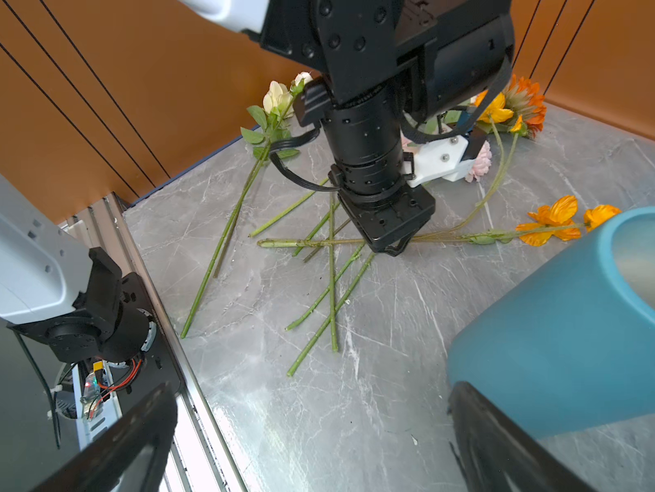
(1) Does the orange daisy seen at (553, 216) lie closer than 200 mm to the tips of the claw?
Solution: Nope.
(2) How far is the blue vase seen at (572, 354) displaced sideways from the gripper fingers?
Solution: The lateral move that lines the hand up with the blue vase is 135 mm right.
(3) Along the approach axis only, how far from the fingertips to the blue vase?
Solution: Looking down the gripper's axis, the fingertips are behind the blue vase by 39 mm.
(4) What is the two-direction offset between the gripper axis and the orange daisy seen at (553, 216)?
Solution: The sideways and vertical offset from the gripper's axis to the orange daisy seen at (553, 216) is 309 mm right and 47 mm down.
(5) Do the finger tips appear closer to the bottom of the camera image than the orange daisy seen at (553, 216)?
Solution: Yep.
